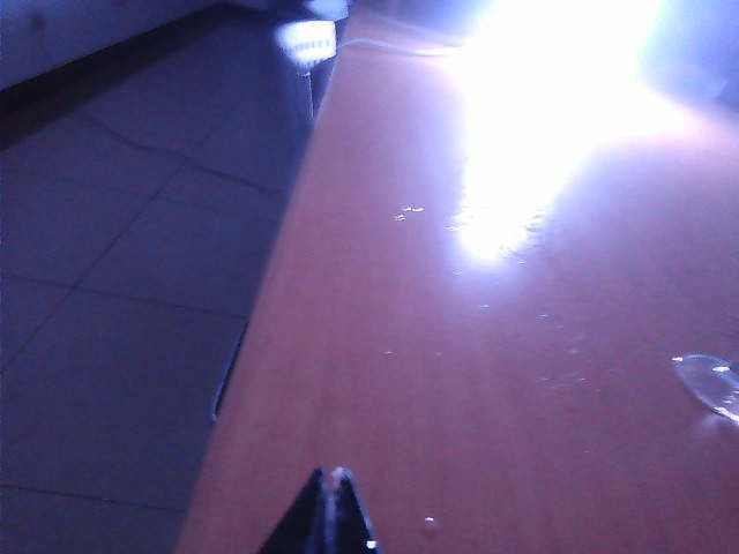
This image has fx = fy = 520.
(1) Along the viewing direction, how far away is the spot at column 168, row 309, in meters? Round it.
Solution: about 1.53 meters
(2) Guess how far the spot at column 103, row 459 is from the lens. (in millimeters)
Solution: about 1103 millimeters
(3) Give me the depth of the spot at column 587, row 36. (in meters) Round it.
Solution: about 1.66 meters
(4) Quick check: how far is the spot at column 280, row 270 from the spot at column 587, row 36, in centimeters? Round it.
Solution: about 165 centimeters
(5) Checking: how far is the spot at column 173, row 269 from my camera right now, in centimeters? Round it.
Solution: about 170 centimeters
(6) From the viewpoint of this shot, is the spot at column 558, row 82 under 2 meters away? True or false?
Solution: true
